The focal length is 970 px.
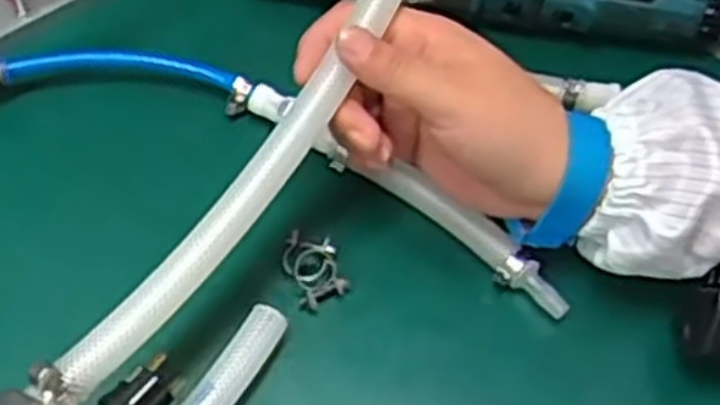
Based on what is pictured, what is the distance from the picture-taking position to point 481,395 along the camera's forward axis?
0.446m

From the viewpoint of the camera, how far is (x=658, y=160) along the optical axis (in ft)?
1.355

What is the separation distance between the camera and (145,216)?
0.485 metres

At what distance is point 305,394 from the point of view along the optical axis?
0.436 metres

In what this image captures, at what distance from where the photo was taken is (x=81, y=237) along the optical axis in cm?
47.8

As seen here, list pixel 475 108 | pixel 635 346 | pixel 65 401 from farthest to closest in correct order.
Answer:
1. pixel 635 346
2. pixel 475 108
3. pixel 65 401

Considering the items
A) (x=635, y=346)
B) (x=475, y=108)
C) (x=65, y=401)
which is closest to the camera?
(x=65, y=401)

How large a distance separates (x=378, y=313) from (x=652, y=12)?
219 mm

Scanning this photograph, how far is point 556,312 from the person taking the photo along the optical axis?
1.498 ft

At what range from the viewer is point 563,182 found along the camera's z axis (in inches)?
16.42

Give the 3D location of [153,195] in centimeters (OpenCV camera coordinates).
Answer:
(-10.5, -0.4, 49.1)

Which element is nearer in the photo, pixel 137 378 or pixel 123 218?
pixel 137 378

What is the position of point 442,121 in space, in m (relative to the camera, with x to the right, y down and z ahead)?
(0.033, -0.033, 0.399)

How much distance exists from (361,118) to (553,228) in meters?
0.101

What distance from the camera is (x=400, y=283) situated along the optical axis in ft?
1.519

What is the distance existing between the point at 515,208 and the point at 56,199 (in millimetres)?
229

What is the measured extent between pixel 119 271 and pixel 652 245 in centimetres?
24.7

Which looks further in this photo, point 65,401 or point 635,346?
point 635,346

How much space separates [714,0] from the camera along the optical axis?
519 mm

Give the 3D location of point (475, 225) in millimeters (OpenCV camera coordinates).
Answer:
(54, 11, 463)

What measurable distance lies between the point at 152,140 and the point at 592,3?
0.243 m

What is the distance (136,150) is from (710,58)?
1.037 ft
